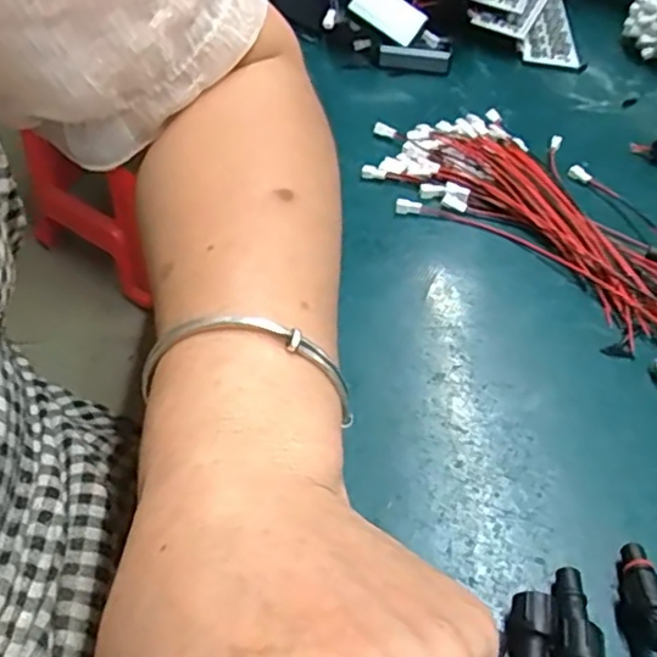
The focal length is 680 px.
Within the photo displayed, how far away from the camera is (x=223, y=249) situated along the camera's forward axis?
0.225 metres

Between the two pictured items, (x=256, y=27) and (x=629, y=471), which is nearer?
(x=629, y=471)

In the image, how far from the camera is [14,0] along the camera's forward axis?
199 mm

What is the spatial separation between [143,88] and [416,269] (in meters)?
0.144

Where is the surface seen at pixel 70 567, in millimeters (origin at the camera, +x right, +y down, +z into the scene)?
(-90, 84, 251)

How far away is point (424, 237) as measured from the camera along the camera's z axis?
0.339 m

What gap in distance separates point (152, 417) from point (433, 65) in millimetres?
360

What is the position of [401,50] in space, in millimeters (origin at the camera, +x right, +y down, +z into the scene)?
(51, -192, 460)

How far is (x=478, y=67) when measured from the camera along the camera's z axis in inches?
18.41

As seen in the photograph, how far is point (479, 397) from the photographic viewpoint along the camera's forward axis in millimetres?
268

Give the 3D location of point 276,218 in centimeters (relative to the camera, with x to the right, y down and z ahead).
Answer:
(-1.8, -3.8, 23.7)

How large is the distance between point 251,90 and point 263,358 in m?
0.126

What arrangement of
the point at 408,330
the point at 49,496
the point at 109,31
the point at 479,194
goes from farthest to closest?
1. the point at 479,194
2. the point at 408,330
3. the point at 49,496
4. the point at 109,31

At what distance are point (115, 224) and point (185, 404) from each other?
113.1 cm

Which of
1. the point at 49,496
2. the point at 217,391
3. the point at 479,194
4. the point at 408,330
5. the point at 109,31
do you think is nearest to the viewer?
the point at 217,391

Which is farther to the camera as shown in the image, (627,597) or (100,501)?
(100,501)

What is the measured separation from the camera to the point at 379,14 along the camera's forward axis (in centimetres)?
45.9

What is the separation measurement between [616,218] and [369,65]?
218 millimetres

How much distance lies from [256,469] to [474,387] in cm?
12.4

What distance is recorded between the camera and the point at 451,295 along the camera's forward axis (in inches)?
12.24

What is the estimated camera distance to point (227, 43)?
258mm

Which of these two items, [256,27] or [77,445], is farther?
[77,445]

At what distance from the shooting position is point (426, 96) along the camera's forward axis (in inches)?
18.61
